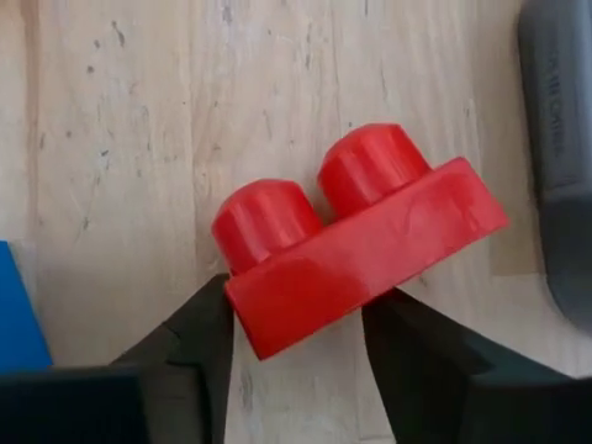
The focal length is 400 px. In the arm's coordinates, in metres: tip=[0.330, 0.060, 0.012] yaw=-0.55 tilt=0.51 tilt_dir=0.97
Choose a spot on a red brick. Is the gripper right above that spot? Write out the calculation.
Red brick: at (364, 252)
Going straight down, the gripper lands at: (304, 291)
Offset right in the picture ≈ 0.008 m
Offset up in the picture ≈ 0.008 m
Picture right, in the arm's axes = (cos(yaw), sin(yaw)) = (cos(-0.55), sin(-0.55)) = (0.853, -0.523)
Picture up, in the arm's axes = (-sin(yaw), cos(yaw)) = (0.523, 0.853)
Move = offset right × picture right + offset up × picture up = 0.008 × (0.853, -0.523) + 0.008 × (0.523, 0.853) = (0.011, 0.003) m
Target = tip + move = (0.330, 0.060) + (0.011, 0.003) = (0.341, 0.063) m
Length of the move = √(0.011² + 0.003²) = 0.011 m
Lined up (within 0.02 m)? 0.011 < 0.02, so yes
